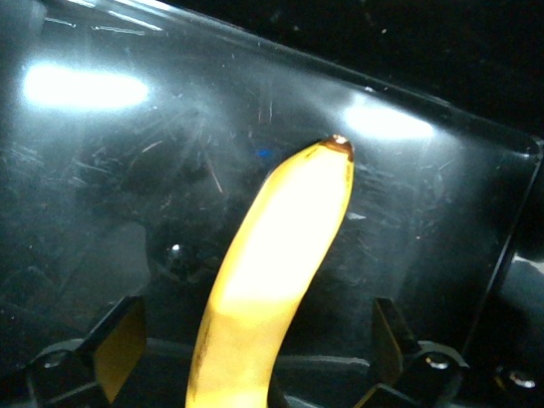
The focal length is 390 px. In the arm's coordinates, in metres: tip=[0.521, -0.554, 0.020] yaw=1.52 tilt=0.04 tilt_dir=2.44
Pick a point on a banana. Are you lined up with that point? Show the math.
Banana: pixel (280, 258)
Spot straight below the gripper: (258, 319)
Error right in the picture ~ 0.009 m
Error up in the picture ~ 0.031 m
Picture right, in the arm's axes = (cos(yaw), sin(yaw)) = (cos(1.52), sin(1.52)) = (0.051, 0.999)
Picture up, in the arm's axes = (-sin(yaw), cos(yaw)) = (-0.999, 0.051)
Move = error right * picture right + error up * picture up = 0.009 * (0.051, 0.999) + 0.031 * (-0.999, 0.051) = (-0.031, 0.011) m
New position = tip + move = (0.521, -0.554) + (-0.031, 0.011) = (0.490, -0.543) m
Length of the move = sqrt((-0.031)**2 + 0.011**2) = 0.033 m
Lined up (within 0.02 m)? 0.033 >= 0.02, so no
